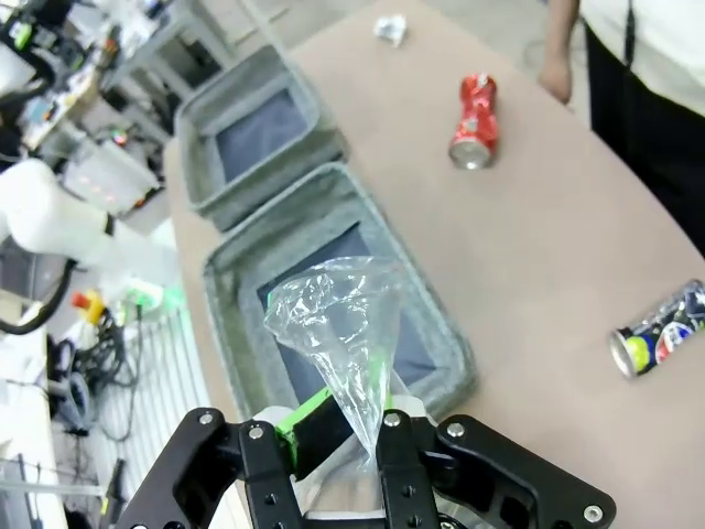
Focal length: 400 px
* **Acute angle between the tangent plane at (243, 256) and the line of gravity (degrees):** 6
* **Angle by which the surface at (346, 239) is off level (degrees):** 5
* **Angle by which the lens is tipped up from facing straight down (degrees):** 33
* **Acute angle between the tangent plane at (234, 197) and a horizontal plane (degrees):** 90
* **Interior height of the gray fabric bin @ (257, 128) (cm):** 8.1
